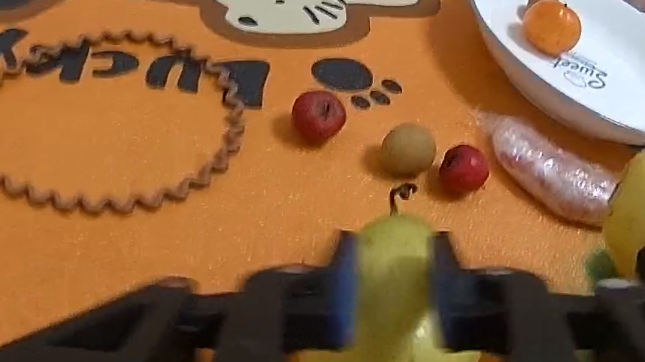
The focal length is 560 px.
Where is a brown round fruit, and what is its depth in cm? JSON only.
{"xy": [408, 149], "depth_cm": 27.4}
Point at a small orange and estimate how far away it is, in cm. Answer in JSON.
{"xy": [550, 23], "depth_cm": 39.5}
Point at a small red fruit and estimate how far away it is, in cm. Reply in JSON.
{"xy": [316, 111], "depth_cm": 26.8}
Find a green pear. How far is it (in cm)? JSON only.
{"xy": [395, 355], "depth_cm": 12.3}
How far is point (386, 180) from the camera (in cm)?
27.9
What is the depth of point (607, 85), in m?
0.41
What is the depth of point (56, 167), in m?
0.22
